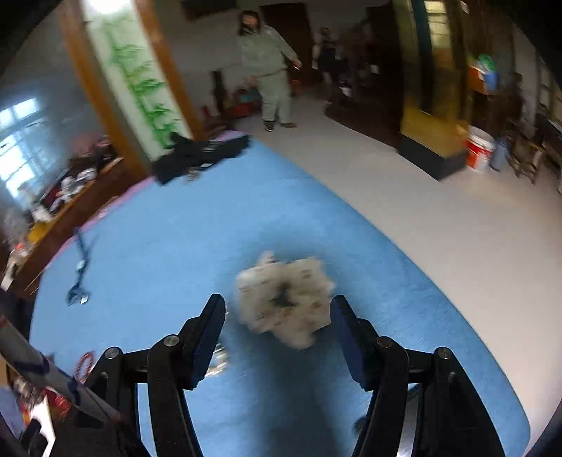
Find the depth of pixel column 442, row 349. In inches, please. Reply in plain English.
The range from the camera to pixel column 442, row 349 is 2.4 inches.
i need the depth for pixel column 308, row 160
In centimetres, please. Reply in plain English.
Relative to the camera, pixel column 308, row 160 sits at a depth of 165.2 centimetres.
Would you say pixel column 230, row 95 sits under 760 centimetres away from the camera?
yep
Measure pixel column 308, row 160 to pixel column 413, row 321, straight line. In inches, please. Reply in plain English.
Measured in 3D, the distance from pixel column 308, row 160 to pixel column 413, row 321 is 65.8 inches.
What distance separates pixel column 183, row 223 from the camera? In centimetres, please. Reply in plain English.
From the viewpoint of this photo, pixel column 183, row 223 is 33.8 centimetres away.
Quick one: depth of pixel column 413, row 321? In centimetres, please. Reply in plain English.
In camera coordinates, pixel column 413, row 321 has a depth of 16.3 centimetres.
